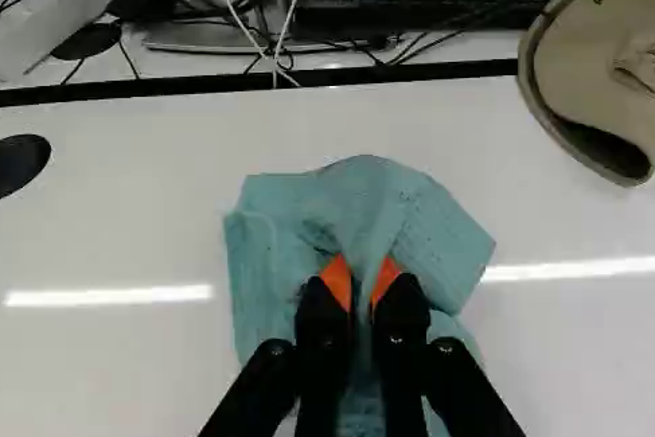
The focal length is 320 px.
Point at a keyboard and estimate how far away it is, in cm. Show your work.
Position in the image: (350, 7)
Endpoints: (296, 7), (544, 7)
Size in the image = 544 - 296 = 248 px
True size ≈ 31.8 cm
Distance from the camera = focal length · true size / size in the image = 320 · 31.8 / 248 = 41.0 cm
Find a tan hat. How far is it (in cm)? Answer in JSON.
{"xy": [616, 77], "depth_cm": 34.2}
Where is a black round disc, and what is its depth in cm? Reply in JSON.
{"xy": [93, 38], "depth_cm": 41.7}
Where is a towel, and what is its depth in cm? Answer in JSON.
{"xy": [293, 213], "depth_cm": 19.6}
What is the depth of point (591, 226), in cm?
26.9
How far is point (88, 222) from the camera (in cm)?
26.6
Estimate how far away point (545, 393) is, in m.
0.198
